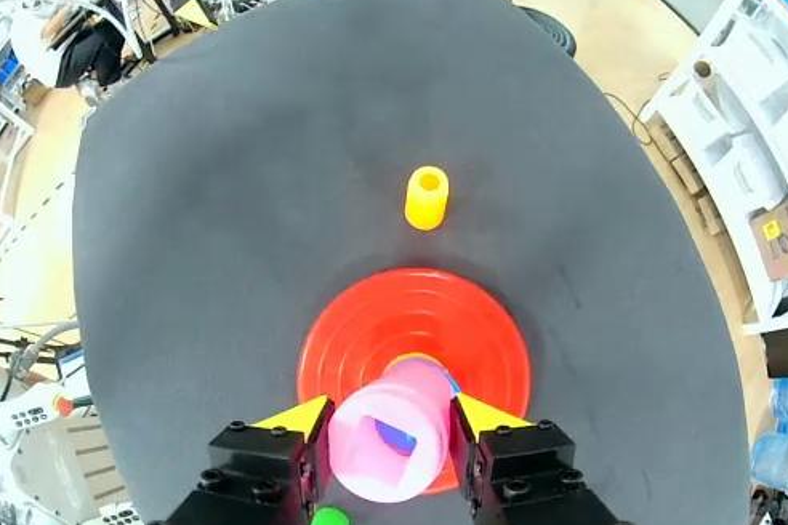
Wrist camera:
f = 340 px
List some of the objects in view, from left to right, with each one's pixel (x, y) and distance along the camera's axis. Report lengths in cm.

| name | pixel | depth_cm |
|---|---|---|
| yellow cylinder | [428, 191] | 22.0 |
| red plate | [446, 317] | 23.1 |
| cardboard box | [660, 133] | 107.6 |

